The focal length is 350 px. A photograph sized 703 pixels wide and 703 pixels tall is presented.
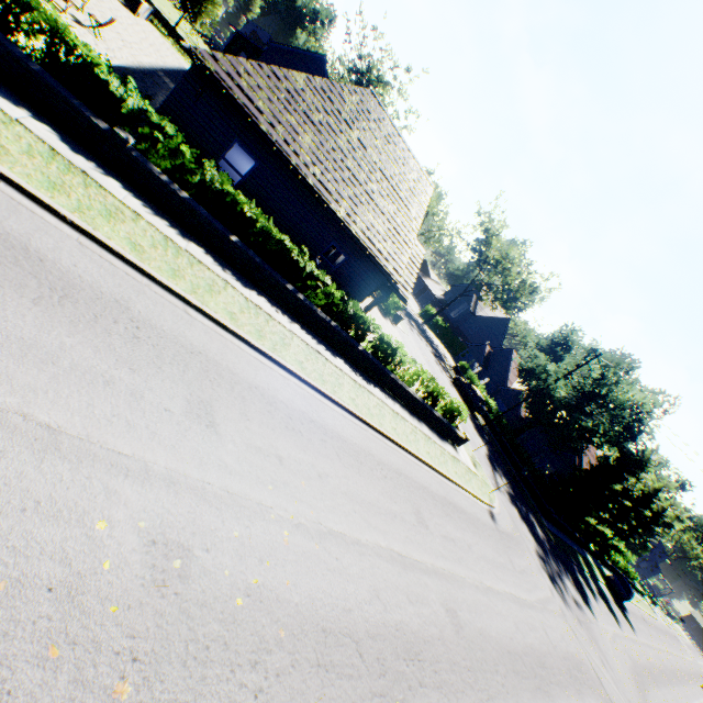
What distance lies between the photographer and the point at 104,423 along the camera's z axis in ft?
16.6

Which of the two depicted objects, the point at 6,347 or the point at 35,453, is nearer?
the point at 35,453

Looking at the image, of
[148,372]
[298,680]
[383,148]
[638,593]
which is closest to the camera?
[298,680]

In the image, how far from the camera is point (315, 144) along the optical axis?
1343 cm

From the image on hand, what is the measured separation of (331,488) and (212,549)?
11.9ft

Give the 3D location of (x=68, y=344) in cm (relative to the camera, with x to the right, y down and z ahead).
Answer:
(-431, -11, 536)

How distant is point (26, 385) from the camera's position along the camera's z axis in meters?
4.55

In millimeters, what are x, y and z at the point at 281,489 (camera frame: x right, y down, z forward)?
(-1401, 2768, 7059)

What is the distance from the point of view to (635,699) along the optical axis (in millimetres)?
17750

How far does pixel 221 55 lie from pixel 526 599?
22.6 m

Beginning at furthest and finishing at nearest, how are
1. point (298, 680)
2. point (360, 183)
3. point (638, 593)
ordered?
point (638, 593) → point (360, 183) → point (298, 680)

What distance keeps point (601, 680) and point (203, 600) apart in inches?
791

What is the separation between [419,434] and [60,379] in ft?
45.4

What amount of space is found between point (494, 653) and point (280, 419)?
348 inches

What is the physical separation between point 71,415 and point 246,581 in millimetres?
3434

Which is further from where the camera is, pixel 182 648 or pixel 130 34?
pixel 130 34

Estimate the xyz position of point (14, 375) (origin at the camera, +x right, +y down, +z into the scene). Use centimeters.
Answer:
(-432, 30, 451)

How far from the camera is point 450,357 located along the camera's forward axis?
53.7m

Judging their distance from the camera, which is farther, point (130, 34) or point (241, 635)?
point (130, 34)

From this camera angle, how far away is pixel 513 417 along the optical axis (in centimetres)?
4550

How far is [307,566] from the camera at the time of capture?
20.9 feet

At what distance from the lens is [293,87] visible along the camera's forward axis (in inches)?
507

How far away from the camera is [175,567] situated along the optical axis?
15.1 ft
